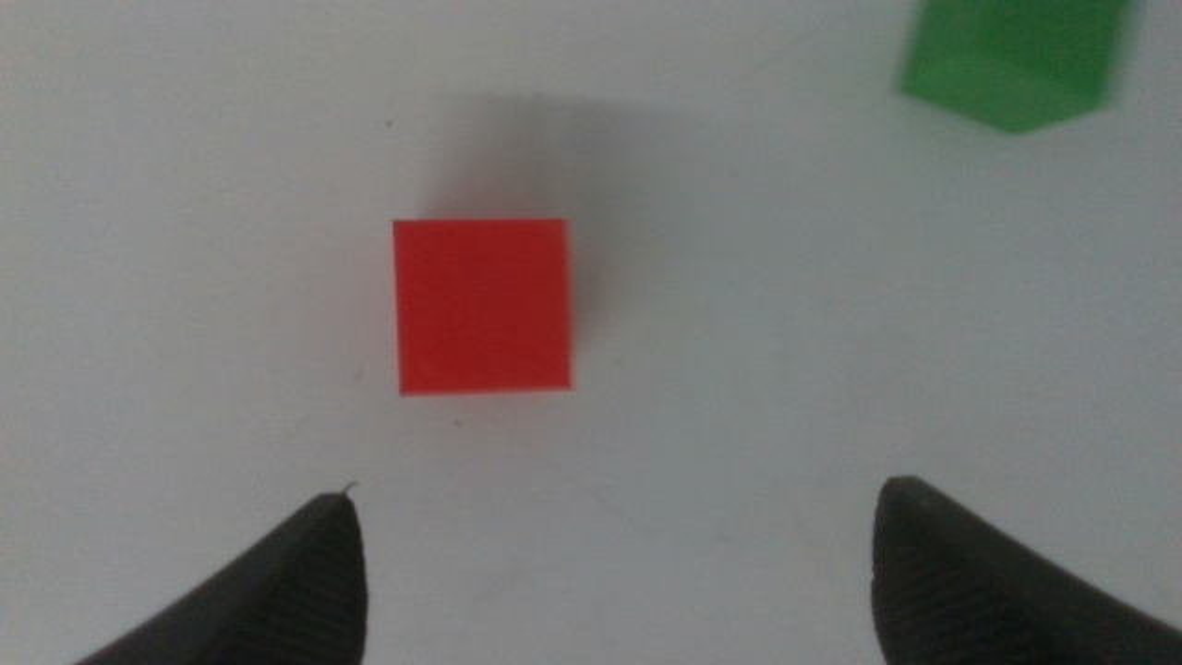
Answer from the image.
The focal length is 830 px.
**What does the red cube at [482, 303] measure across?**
Approximately 5.0 centimetres.

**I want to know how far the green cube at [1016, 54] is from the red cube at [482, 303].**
Best guess: 18.2 centimetres.

